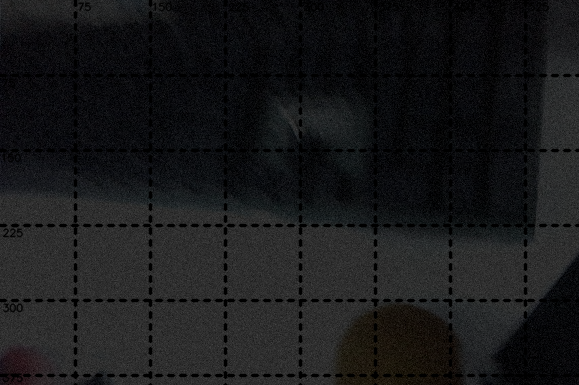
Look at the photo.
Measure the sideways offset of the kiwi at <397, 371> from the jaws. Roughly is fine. right: 3cm
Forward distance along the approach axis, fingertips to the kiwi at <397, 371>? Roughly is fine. approximately 5cm
